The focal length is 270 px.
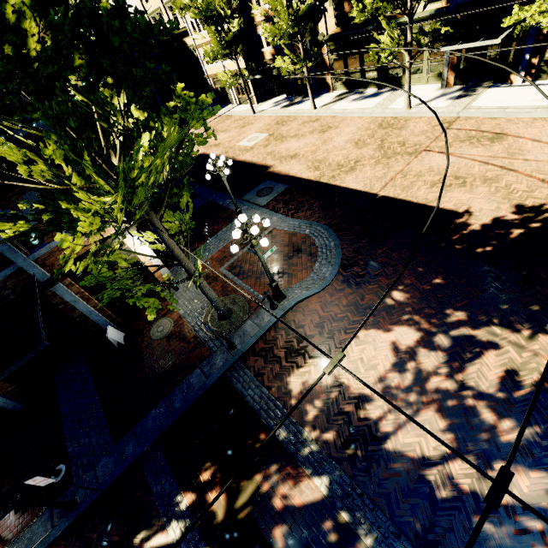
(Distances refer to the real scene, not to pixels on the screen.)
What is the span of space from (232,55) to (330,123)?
42.5 ft

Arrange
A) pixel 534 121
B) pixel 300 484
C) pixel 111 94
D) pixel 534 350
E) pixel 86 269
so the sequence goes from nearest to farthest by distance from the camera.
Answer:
1. pixel 111 94
2. pixel 300 484
3. pixel 534 350
4. pixel 86 269
5. pixel 534 121

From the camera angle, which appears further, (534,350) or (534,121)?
(534,121)

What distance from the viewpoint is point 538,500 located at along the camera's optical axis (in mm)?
4961

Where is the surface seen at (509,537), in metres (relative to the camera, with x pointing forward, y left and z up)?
(4.77, -4.11, -4.59)

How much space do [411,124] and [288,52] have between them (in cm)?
1106

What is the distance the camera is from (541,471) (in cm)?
519

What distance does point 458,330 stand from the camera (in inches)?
292

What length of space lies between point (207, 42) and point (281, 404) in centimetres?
3554

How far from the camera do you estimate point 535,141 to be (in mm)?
11789

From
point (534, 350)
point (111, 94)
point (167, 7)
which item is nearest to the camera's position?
point (111, 94)

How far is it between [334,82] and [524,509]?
2837 cm

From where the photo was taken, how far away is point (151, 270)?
11328mm

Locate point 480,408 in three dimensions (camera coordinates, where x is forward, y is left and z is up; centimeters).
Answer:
(612, -462, -299)

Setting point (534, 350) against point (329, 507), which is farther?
point (534, 350)

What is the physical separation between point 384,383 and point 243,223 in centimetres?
564

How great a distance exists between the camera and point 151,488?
7.04 metres

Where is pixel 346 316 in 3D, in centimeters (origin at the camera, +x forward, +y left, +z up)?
(875, -231, -135)

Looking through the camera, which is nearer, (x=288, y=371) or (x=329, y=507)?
(x=329, y=507)

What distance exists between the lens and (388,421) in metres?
6.47

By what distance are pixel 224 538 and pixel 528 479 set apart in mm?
6205

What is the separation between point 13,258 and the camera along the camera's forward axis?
8227mm

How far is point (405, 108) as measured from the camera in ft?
56.9
